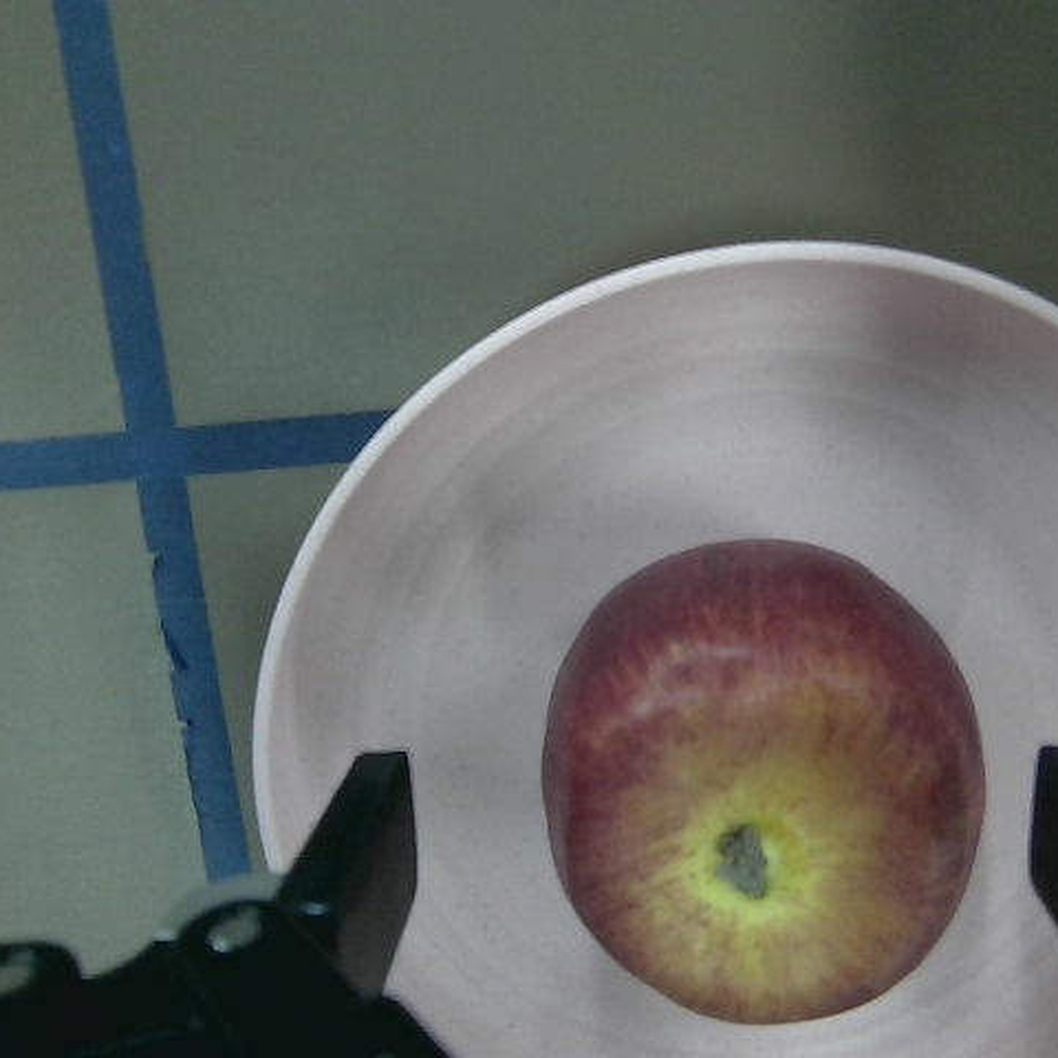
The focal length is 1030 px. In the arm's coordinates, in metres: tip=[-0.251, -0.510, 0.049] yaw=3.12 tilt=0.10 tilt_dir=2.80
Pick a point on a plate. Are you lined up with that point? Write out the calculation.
Plate: pixel (805, 375)
Where the gripper would land: (720, 775)
Gap right in the picture ≈ 0.023 m
Gap up in the picture ≈ 0.057 m
Picture right, in the arm's axes = (cos(yaw), sin(yaw)) = (cos(3.12), sin(3.12)) = (-1.000, 0.022)
Picture up, in the arm's axes = (-sin(yaw), cos(yaw)) = (-0.022, -1.000)
Move = gap right × picture right + gap up × picture up = 0.023 × (-1.000, 0.022) + 0.057 × (-0.022, -1.000) = (-0.024, -0.056) m
New position = tip + move = (-0.251, -0.510) + (-0.024, -0.056) = (-0.275, -0.566) m
Distance to move = √((-0.024)² + (-0.056)²) = 0.061 m
Lined up (within 0.02 m)? 0.061 ≥ 0.02, so no
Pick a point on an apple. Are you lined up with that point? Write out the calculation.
Apple: pixel (761, 805)
Where the gripper would land: (720, 775)
Gap right in the picture ≈ 0.004 m
Gap up in the picture ≈ 0.001 m
Picture right, in the arm's axes = (cos(yaw), sin(yaw)) = (cos(3.12), sin(3.12)) = (-1.000, 0.022)
Picture up, in the arm's axes = (-sin(yaw), cos(yaw)) = (-0.022, -1.000)
Move = gap right × picture right + gap up × picture up = 0.004 × (-1.000, 0.022) + 0.001 × (-0.022, -1.000) = (-0.004, -0.001) m
New position = tip + move = (-0.251, -0.510) + (-0.004, -0.001) = (-0.255, -0.511) m
Distance to move = √((-0.004)² + (-0.001)²) = 0.004 m
Lined up (within 0.02 m)? 0.004 < 0.02, so yes
